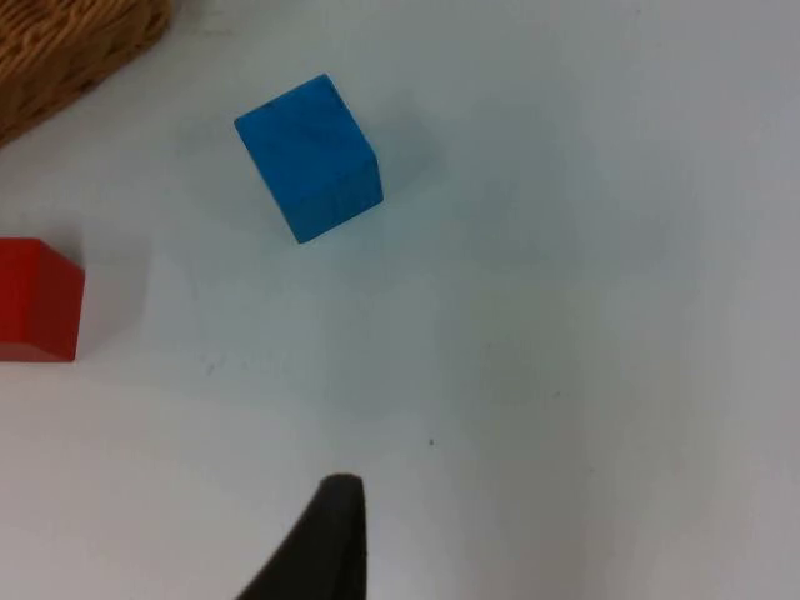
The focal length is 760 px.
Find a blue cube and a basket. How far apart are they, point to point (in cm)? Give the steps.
Blue cube: pixel (308, 155), depth ≈ 34.8 cm
Basket: pixel (68, 50), depth ≈ 36.4 cm
Offset across the image ≈ 12.6 cm
Depth offset = 36.4 - 34.8 = 1.6 cm
Straight-line distance = sqrt(offset across the image^2 + depth offset^2) = sqrt(12.6^2 + 1.6^2) = 12.7 cm
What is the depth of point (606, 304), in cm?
37.2
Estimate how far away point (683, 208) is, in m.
0.384
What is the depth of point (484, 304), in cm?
37.5
